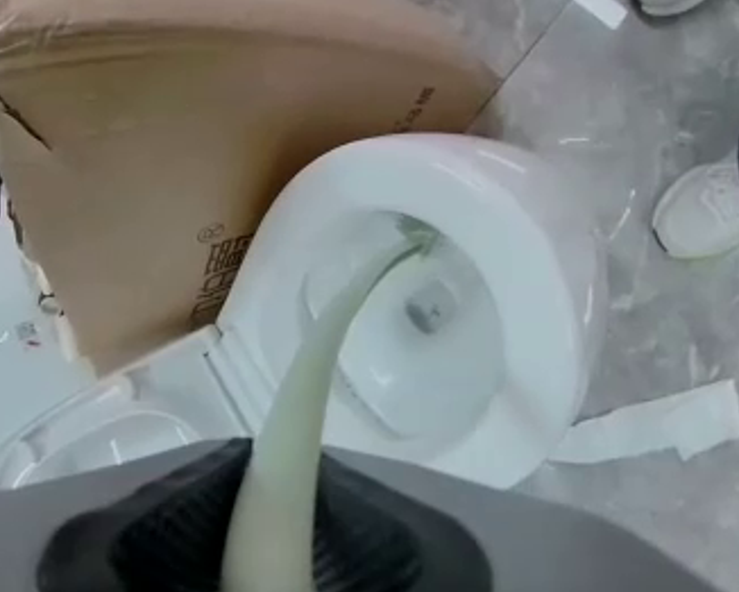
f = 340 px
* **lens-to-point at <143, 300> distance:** 40.3 cm
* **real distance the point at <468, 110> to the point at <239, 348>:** 51.2 cm
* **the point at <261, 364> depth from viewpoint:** 48.6 cm
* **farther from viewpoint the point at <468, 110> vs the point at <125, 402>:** the point at <468, 110>
